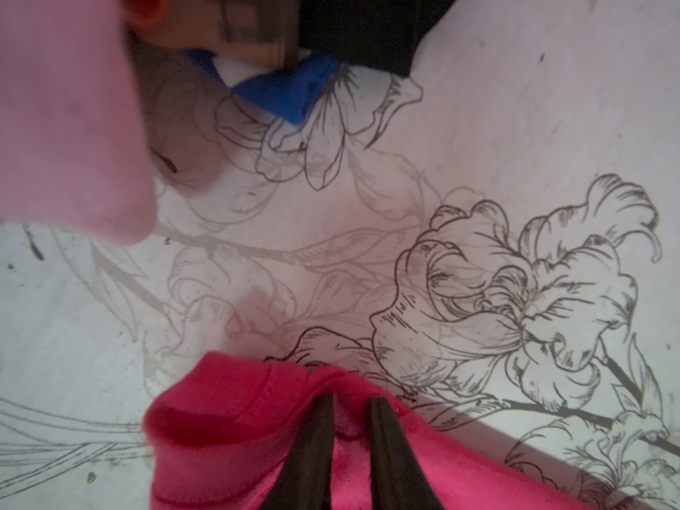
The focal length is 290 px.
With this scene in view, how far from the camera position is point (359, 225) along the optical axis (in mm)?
89

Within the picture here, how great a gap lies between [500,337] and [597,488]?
0.078 meters

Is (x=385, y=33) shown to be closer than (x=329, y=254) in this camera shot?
Yes

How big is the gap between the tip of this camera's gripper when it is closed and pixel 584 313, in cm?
8.7

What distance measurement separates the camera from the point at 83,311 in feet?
0.295

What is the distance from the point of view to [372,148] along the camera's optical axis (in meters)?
0.085

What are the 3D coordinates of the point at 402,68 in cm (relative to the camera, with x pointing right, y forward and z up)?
(1.6, 7.3, 4.5)

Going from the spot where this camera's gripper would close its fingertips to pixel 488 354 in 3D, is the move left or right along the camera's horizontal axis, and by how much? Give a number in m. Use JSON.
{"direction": "right", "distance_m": 0.047}

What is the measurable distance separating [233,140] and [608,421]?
164mm

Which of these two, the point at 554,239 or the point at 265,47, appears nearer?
the point at 265,47

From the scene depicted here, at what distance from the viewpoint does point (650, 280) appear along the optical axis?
0.096m

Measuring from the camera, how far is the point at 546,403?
0.103 meters

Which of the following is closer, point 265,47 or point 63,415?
point 265,47

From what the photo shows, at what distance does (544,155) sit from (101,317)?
0.145 m

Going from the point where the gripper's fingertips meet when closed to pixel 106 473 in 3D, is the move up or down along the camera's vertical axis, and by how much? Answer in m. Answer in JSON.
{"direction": "down", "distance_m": 0.019}

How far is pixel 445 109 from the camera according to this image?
84 millimetres

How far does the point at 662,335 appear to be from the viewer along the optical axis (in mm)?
101

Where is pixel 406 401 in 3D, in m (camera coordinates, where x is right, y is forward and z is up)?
(0.024, 0.100, -0.048)

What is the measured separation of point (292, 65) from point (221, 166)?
33 mm

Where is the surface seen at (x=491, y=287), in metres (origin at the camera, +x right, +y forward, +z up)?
(0.051, 0.094, -0.010)

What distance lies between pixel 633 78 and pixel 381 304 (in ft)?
0.341

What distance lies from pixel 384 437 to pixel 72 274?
0.099 meters

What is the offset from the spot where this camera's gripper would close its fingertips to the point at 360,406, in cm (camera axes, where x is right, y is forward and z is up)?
(0.2, -0.2, 0.3)

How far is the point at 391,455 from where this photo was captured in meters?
0.068

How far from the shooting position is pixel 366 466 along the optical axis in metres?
0.098
